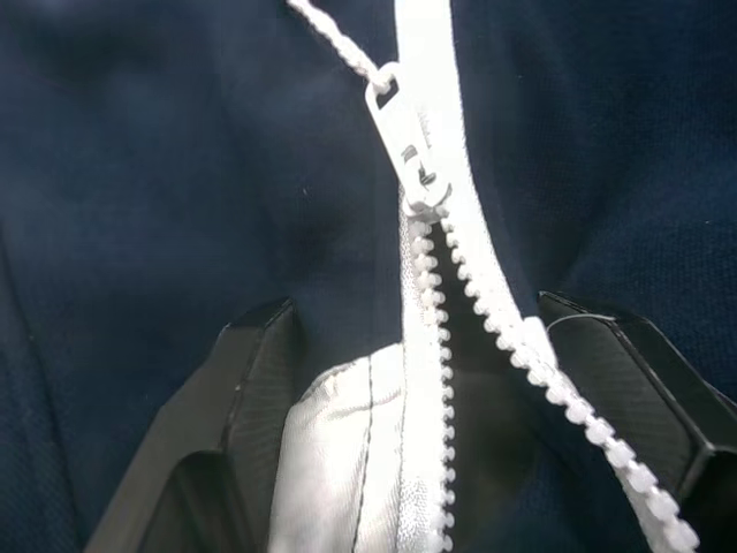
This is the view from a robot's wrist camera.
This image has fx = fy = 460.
pixel of the parted white zipper ... 432,334
point-to-point distance the spot at pixel 255,358–the spot at pixel 119,17 ... 9.4 centimeters
farther object (the spot at pixel 40,229 | the spot at pixel 612,468) ... The spot at pixel 40,229
